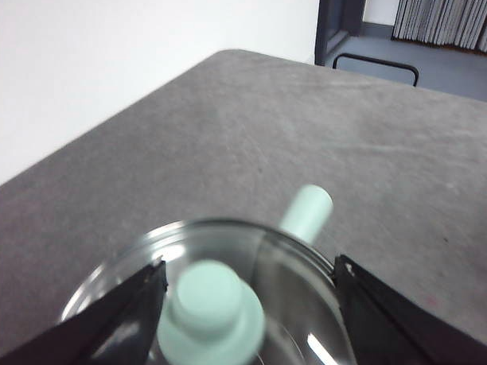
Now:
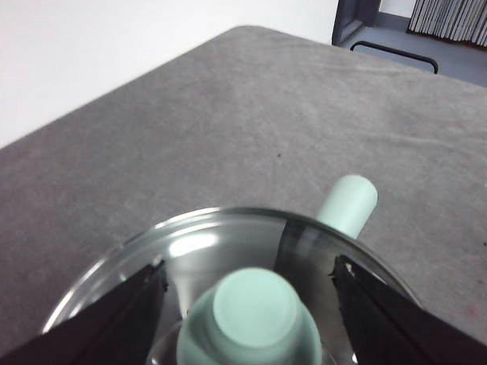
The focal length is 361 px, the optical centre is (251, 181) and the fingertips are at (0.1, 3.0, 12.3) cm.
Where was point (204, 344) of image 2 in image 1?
[177, 323]
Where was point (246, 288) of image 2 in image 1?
[201, 276]
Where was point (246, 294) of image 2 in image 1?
[201, 281]
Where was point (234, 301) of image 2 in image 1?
[193, 286]
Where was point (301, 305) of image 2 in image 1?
[246, 288]
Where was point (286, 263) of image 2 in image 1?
[255, 265]
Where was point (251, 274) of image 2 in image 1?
[206, 267]
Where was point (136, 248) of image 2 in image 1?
[130, 255]
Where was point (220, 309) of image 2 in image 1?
[182, 292]
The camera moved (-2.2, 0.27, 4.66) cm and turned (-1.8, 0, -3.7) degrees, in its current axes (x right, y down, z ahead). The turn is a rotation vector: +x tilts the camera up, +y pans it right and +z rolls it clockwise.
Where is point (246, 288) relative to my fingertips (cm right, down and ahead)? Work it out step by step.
Match in image 1: (201, 276)
Lens distortion: small
Corrected for the turn = (201, 276) rotated by (1.8, 0, 3.7) degrees = (196, 261)
Parallax in x = 196 − 246 = -50 px
Pixels from centre = 196 − 251 = -55 px
Depth = (focal length × move right − pixels from centre × move ahead) ÷ parallax = (361 × (-2.2) − (-55) × 4.66) ÷ (-50) = (-794.2 − (-256.3)) ÷ (-50) = -537.9 ÷ (-50) = 10.8 cm
Right of the camera = (x − centre x) × depth ÷ focal length = (246 − 251) × 10.8 ÷ 361 = -0.1 cm
Down from the camera = (y − centre y) × depth ÷ focal length = (288 − 181) × 10.8 ÷ 361 = 3.2 cm
From the fingertips = (right, down, depth) − fingertips = (-0.1, 3.2, 10.8) − (0.1, 3.0, 12.3) = (-0.2, 0.2, -1.5) cm
Between the fingers? yes
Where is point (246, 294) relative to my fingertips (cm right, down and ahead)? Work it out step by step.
Match in image 1: (201, 281)
Lens distortion: small
Corrected for the turn = (201, 281) rotated by (1.8, 0, 3.7) degrees = (195, 266)
Parallax in x = 195 − 246 = -51 px
Pixels from centre = 195 − 251 = -56 px
Depth = (focal length × move right − pixels from centre × move ahead) ÷ parallax = (361 × (-2.2) − (-56) × 4.66) ÷ (-51) = (-794.2 − (-260.96)) ÷ (-51) = -533.24 ÷ (-51) = 10.5 cm
Right of the camera = (x − centre x) × depth ÷ focal length = (246 − 251) × 10.5 ÷ 361 = -0.1 cm
Down from the camera = (y − centre y) × depth ÷ focal length = (294 − 181) × 10.5 ÷ 361 = 3.3 cm
From the fingertips = (right, down, depth) − fingertips = (-0.1, 3.3, 10.5) − (0.1, 3.0, 12.3) = (-0.2, 0.3, -1.8) cm
Between the fingers? yes
